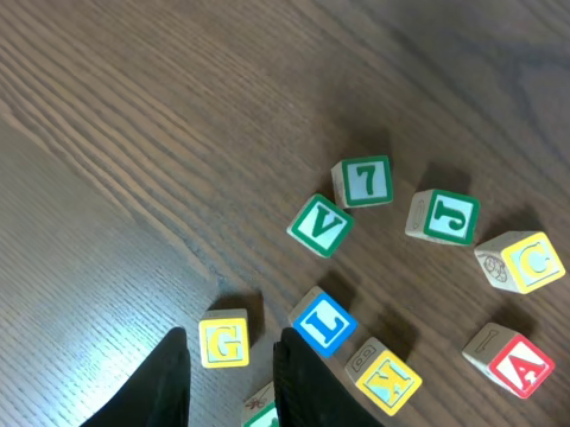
[request] If you pull the yellow block seen at <530, 256> toward the centre of the photo, on which side of it are you, right or left?
[reply] left
[request] If someone named the wrong side of the yellow block seen at <530, 256> for the yellow-faced cube seen at <223, 336> from the camera's view, which side would the error say: right or left?
[reply] right
